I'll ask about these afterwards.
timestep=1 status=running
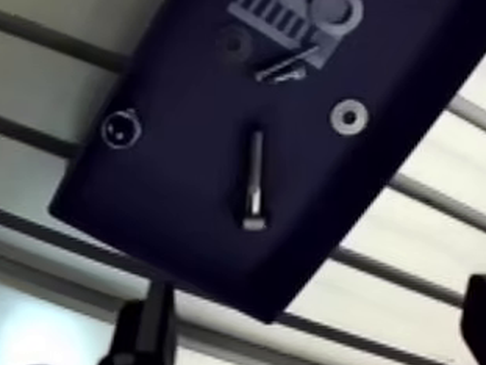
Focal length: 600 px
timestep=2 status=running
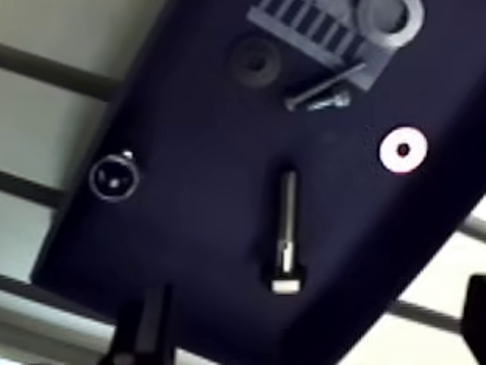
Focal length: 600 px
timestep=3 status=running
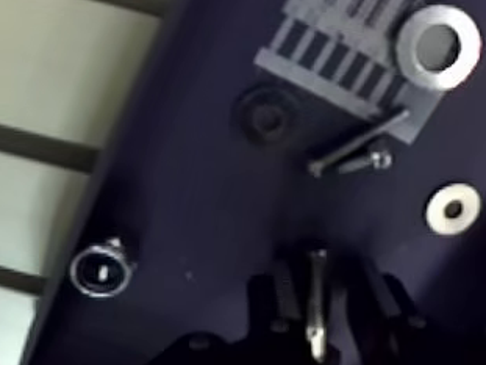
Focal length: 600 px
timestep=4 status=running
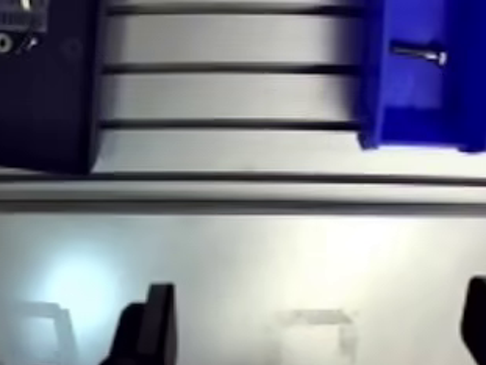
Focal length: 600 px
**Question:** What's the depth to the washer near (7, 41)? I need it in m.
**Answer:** The washer near (7, 41) sits about 0.469 m away.

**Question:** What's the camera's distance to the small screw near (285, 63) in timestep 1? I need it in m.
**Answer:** I'd say 0.262 m.

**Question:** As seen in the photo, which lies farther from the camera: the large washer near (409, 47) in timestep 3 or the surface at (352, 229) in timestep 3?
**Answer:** the surface at (352, 229) in timestep 3

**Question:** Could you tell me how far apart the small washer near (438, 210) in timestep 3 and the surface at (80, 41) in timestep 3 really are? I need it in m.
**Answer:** About 0.113 m apart.

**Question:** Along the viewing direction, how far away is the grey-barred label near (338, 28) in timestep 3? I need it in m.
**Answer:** Close to 0.147 m.

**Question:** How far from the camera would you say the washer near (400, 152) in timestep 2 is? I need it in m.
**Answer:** Approximately 0.220 m.

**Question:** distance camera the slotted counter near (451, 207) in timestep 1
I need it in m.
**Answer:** Around 0.320 m.

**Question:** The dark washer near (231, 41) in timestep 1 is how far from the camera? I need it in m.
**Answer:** 0.260 m or so.

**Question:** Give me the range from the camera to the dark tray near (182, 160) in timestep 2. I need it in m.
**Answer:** The dark tray near (182, 160) in timestep 2 sits about 0.216 m away.

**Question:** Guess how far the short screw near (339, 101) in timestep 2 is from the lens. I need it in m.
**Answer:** It's roughly 0.201 m from the lens.

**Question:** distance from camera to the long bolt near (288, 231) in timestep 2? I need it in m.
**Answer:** 0.220 m, roughly.

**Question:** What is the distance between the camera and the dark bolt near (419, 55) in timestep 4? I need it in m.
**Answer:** Maybe 0.473 m.

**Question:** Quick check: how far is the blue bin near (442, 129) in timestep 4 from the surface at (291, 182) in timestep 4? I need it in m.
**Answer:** The distance is about 0.143 m.

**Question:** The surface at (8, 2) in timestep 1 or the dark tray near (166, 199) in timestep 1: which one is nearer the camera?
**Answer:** The surface at (8, 2) in timestep 1 is the nearer one.

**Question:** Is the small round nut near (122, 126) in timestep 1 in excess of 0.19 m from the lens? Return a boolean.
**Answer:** true

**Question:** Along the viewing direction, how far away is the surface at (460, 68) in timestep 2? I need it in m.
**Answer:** Maybe 0.205 m.

